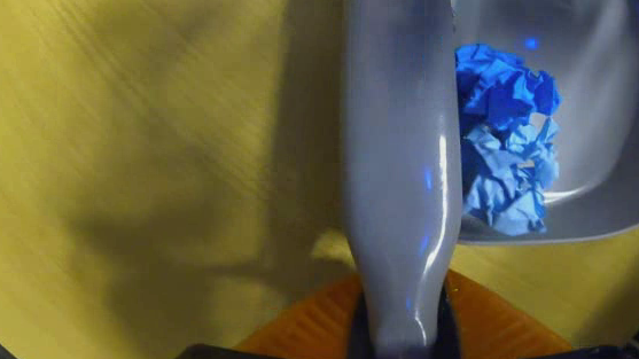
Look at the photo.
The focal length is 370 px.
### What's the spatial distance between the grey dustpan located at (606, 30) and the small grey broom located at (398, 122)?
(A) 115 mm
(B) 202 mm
B

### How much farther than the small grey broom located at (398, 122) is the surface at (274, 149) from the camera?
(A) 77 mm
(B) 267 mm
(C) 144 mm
A

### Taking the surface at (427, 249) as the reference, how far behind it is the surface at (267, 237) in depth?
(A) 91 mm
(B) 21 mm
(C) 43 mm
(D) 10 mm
A

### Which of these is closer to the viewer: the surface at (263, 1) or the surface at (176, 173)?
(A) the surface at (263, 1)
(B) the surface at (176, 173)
A

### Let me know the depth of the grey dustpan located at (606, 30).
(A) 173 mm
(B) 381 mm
A

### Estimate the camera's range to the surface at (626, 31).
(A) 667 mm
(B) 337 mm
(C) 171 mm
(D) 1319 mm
C

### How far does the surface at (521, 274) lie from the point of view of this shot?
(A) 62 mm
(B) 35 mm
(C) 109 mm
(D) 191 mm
D

